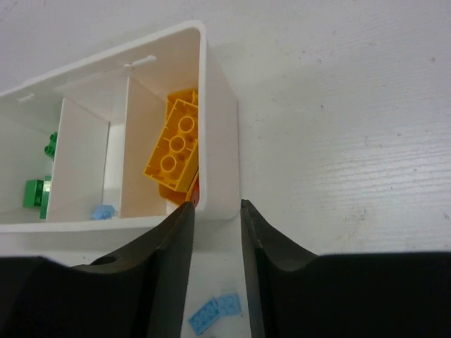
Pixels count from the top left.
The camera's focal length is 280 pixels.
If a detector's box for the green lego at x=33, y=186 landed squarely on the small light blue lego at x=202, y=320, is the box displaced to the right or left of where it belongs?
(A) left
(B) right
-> B
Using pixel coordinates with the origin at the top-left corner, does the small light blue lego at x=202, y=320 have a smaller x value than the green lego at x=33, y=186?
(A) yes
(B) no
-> B
